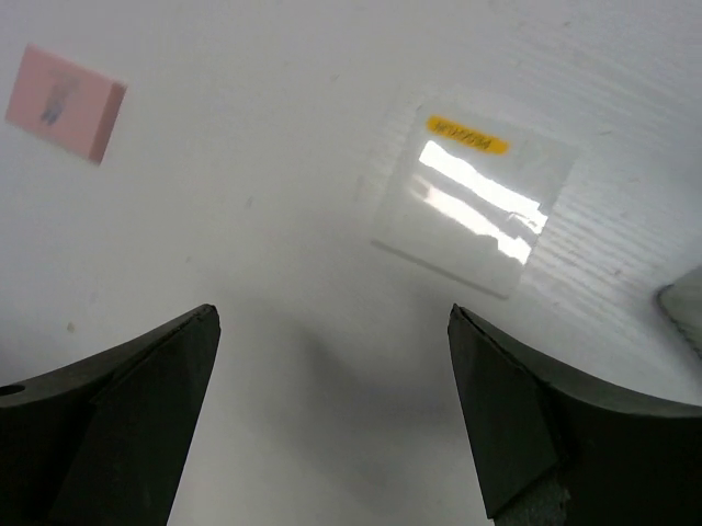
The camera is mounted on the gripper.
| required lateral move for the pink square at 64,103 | left |
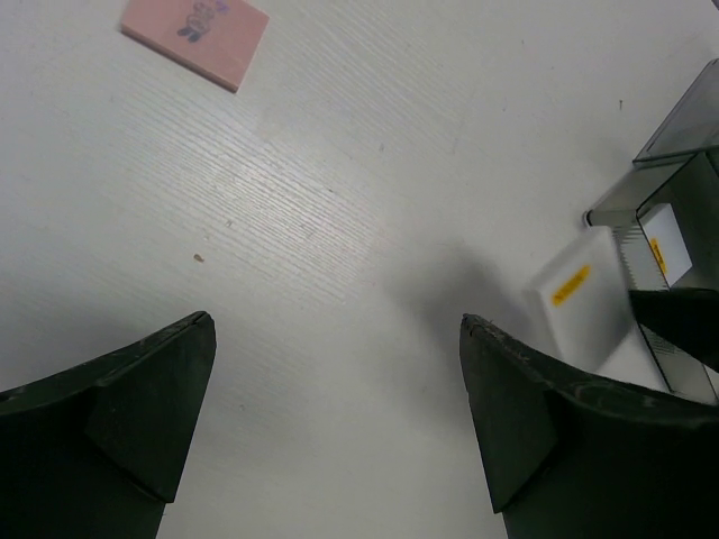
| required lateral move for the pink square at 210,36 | left |
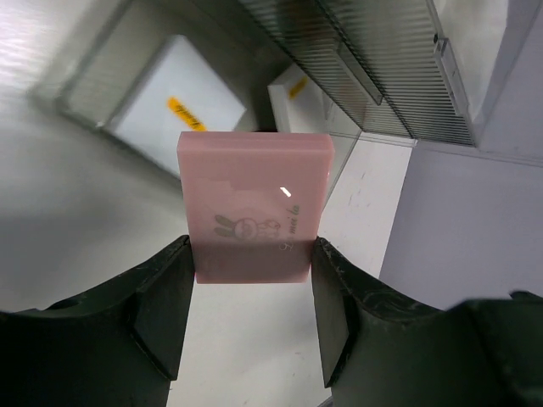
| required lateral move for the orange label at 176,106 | left |
